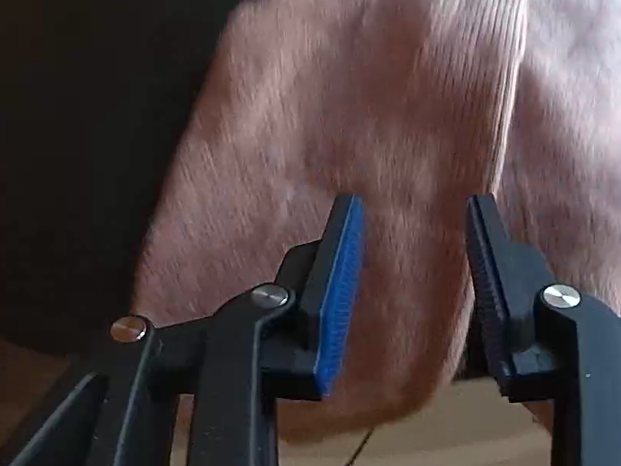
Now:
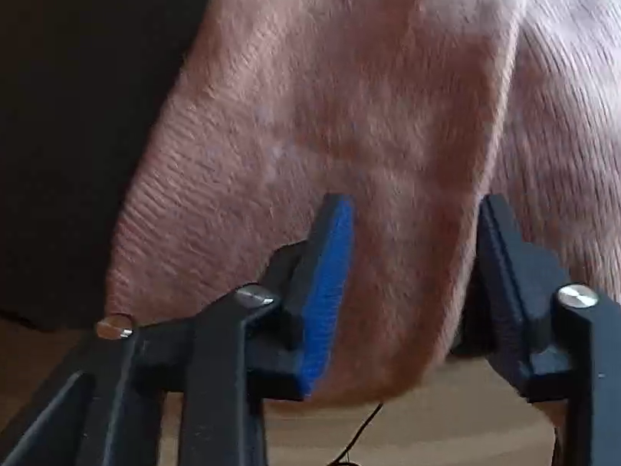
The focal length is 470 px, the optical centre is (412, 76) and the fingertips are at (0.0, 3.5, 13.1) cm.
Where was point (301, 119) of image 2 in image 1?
[311, 159]
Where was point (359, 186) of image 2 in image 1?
[368, 227]
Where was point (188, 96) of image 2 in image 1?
[201, 138]
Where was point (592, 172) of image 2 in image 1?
[588, 206]
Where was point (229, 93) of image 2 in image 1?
[241, 135]
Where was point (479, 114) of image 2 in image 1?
[481, 154]
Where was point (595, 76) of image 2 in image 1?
[592, 110]
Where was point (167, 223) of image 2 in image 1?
[185, 264]
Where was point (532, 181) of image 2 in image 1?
[532, 218]
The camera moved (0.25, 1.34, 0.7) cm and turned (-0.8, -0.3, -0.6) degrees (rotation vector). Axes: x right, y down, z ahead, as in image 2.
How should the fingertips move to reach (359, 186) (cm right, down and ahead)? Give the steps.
Same point in image 1: (368, 227)
Lens distortion: too large to triangulate
Estimated depth ≈ 15.1 cm
Right of the camera = (x - centre x) × depth / focal length = (359 - 412) × 15.1 / 470 = -1.7 cm
Down from the camera = (y - centre y) × depth / focal length = (186 - 76) × 15.1 / 470 = 3.5 cm
Offset = (right, down, depth) - fingertips = (-1.7, 3.5, 15.1) - (0.0, 3.5, 13.1) = (-1.7, 0.0, 2.0) cm
Between the fingers? no
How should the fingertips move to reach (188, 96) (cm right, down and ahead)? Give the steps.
Same point in image 1: (201, 138)
Lens distortion: too large to triangulate
Estimated depth ≈ 16.3 cm
Right of the camera ≈ -8.4 cm
Down from the camera ≈ 0.8 cm
Offset = (right, down, depth) - fingertips = (-8.4, 0.8, 16.3) - (0.0, 3.5, 13.1) = (-8.4, -2.7, 3.2) cm
Between the fingers? no
